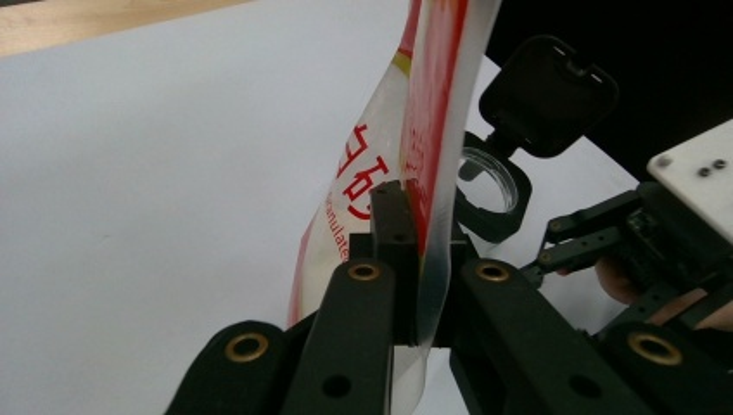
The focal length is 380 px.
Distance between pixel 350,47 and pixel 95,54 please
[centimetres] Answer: It comes to 24.3 cm.
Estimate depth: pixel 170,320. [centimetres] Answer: Maybe 21.8 cm.
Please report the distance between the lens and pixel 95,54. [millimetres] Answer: Depth: 298 mm.
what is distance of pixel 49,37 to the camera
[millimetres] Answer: 306 mm or so.
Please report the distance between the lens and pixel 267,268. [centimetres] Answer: Approximately 25.8 cm.
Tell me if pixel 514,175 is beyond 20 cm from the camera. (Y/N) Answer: Y.
